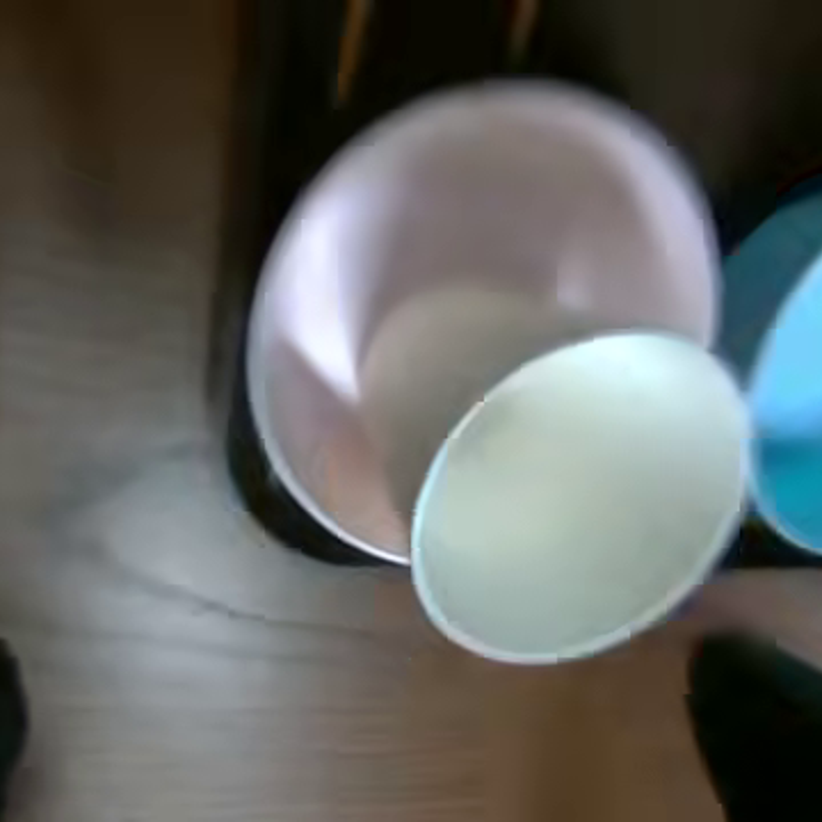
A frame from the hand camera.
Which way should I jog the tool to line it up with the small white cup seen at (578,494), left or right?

right

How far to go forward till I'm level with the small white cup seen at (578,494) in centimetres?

5.2

